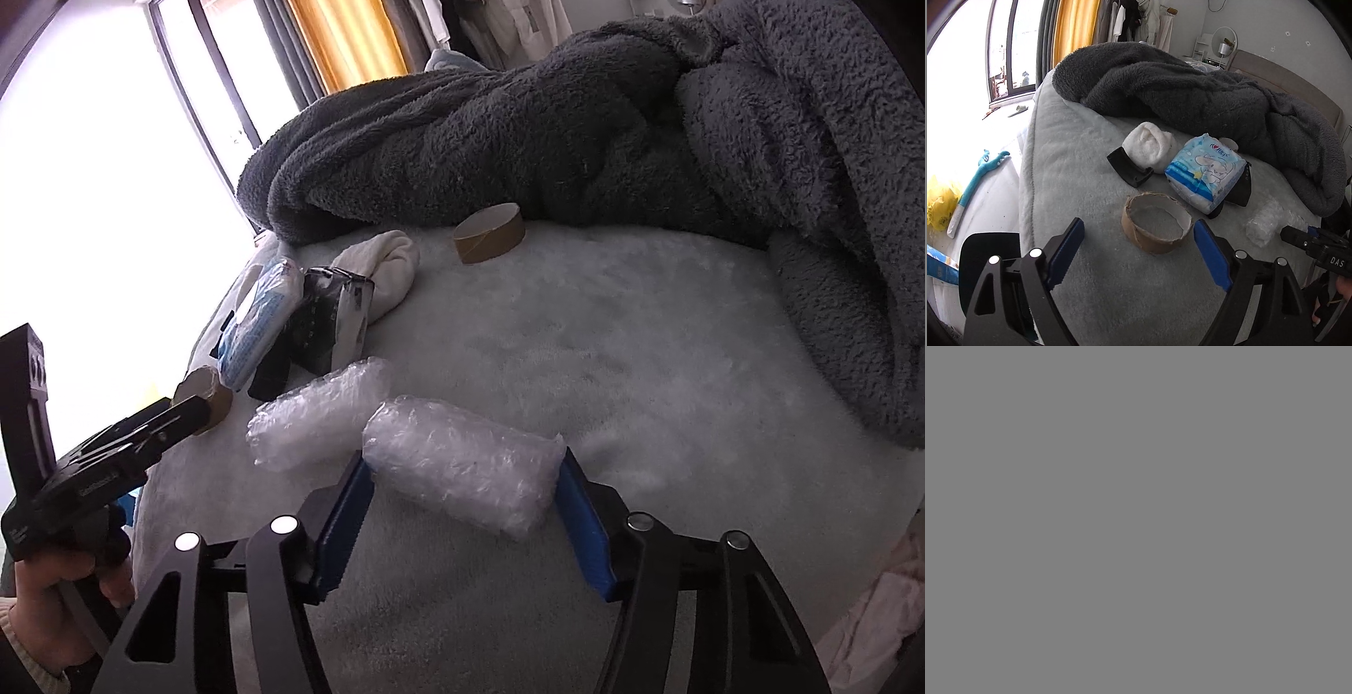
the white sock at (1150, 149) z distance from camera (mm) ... 164
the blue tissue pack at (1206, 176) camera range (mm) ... 134
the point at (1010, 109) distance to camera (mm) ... 1290
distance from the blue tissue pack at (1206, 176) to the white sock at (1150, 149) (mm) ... 62
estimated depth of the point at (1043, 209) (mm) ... 132
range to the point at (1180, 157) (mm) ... 149
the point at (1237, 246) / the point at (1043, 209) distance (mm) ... 186
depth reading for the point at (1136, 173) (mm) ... 163
